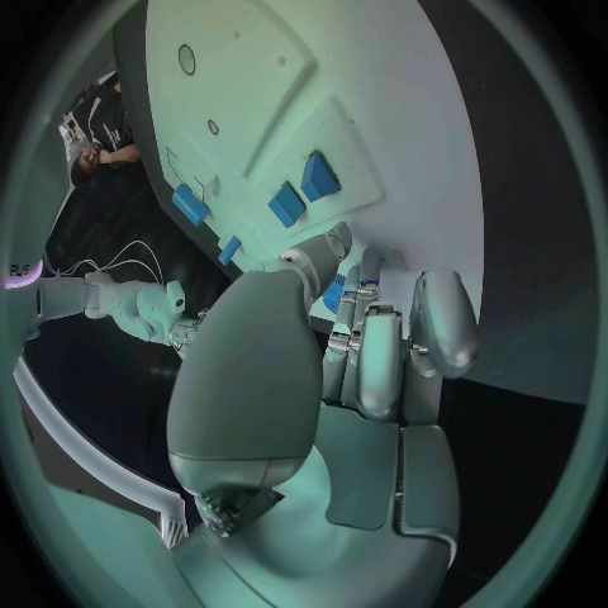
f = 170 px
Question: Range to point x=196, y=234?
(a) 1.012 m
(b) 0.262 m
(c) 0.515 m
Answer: c

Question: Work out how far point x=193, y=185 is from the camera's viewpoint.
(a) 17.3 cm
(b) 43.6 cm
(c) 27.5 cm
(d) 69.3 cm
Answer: a

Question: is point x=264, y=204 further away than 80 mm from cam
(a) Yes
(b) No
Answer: a

